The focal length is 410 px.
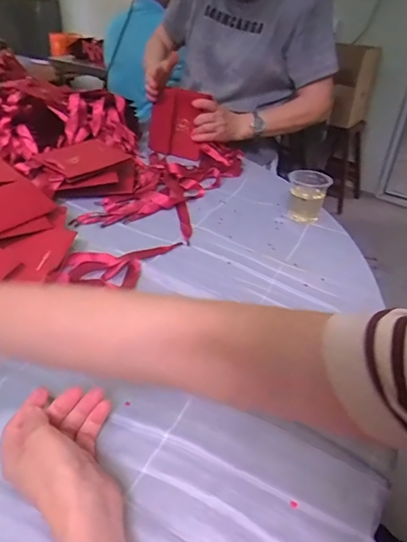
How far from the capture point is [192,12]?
3.076 ft

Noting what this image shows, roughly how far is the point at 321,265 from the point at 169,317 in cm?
39.0

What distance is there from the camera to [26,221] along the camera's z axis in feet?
1.94

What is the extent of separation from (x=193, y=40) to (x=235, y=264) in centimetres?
67.3

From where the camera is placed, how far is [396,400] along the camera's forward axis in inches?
8.98

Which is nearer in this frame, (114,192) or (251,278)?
(251,278)

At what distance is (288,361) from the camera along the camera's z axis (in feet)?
0.85

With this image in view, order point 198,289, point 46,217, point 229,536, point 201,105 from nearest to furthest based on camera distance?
point 229,536 → point 198,289 → point 46,217 → point 201,105

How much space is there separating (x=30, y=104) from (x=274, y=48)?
558mm

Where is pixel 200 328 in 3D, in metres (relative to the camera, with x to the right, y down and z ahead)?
(-0.002, 0.038, 0.274)

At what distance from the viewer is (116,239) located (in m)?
0.64

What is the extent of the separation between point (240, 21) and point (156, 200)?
1.679 feet

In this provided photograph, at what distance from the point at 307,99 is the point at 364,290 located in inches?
24.96

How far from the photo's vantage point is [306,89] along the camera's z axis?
0.99 meters

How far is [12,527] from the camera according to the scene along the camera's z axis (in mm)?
299

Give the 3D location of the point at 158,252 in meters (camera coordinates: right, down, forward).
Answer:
(-0.066, -0.026, 0.603)

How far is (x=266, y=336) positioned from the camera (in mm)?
265

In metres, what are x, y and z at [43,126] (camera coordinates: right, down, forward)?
(-0.355, -0.320, 0.919)

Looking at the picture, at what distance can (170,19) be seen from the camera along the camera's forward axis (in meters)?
1.05

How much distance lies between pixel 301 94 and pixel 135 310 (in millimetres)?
906

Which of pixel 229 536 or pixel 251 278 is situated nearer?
pixel 229 536

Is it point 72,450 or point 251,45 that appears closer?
point 72,450

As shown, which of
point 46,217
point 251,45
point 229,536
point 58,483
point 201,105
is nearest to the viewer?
point 58,483
